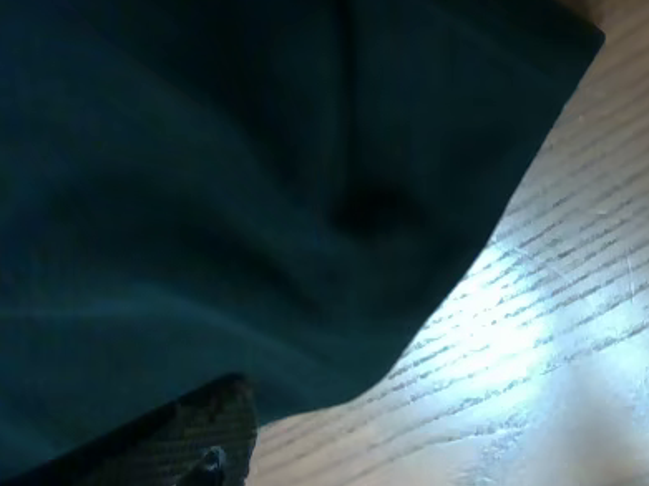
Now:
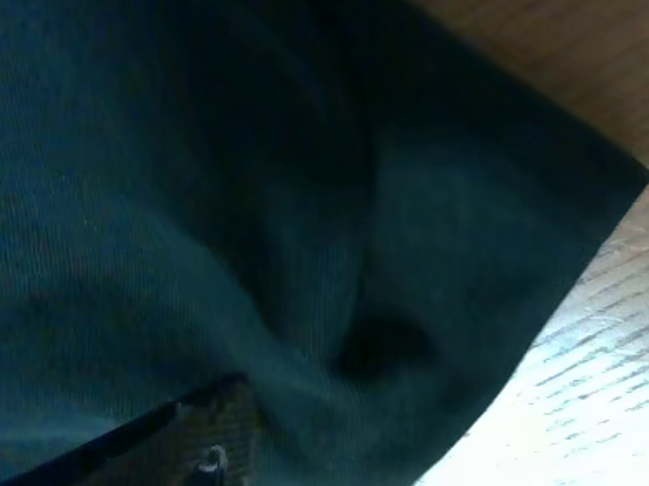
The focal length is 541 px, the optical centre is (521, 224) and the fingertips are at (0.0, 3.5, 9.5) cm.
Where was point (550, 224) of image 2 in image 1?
[516, 93]
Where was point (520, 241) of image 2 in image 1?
[491, 110]
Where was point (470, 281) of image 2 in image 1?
[447, 149]
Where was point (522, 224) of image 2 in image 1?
[490, 89]
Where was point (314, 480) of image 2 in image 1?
[328, 329]
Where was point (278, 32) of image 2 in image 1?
out of view
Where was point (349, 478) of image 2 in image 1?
[358, 324]
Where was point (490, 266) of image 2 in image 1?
[464, 134]
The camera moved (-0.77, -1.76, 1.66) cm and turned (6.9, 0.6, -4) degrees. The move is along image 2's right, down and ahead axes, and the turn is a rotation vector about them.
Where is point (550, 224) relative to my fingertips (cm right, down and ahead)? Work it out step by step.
In image 1: (516, 93)
Lens distortion: small
Corrected for the turn = (516, 93) rotated by (-6.9, -0.6, 4) degrees = (517, 160)
Shift in y = 160 - 224 = -64 px
Pixels from centre = 160 - 224 = -64 px
Depth = (focal length * move down - pixels from centre * move ahead) / shift = (541 * (-1.76) - (-64) * 1.66) / (-64) = (-952.16 - (-106.24)) / (-64) = -845.92 / (-64) = 13.2 cm
Right of the camera = (x - centre x) * depth / focal length = (550 - 521) * 13.2 / 541 = 0.7 cm
Down from the camera = (y - centre y) * depth / focal length = (224 - 224) * 13.2 / 541 = 0.0 cm
From the fingertips = (right, down, depth) - fingertips = (0.7, 0.0, 13.2) - (0.0, 3.5, 9.5) = (0.7, -3.5, 3.7) cm
Between the fingers? no
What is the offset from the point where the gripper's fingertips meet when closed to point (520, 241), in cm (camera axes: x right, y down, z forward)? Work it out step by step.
In image 1: (491, 110)
Lens distortion: small
Corrected for the turn = (491, 110) rotated by (-6.9, -0.6, 4) degrees = (492, 175)
Shift in y = 175 - 241 = -66 px
Pixels from centre = 175 - 224 = -49 px
Depth = (focal length * move down - pixels from centre * move ahead) / shift = (541 * (-1.76) - (-49) * 1.66) / (-66) = (-952.16 - (-81.34)) / (-66) = -870.82 / (-66) = 13.2 cm
Right of the camera = (x - centre x) * depth / focal length = (520 - 521) * 13.2 / 541 = 0.0 cm
Down from the camera = (y - centre y) * depth / focal length = (241 - 224) * 13.2 / 541 = 0.4 cm
From the fingertips = (right, down, depth) - fingertips = (0.0, 0.4, 13.2) - (0.0, 3.5, 9.5) = (0.0, -3.1, 3.7) cm
Between the fingers? no
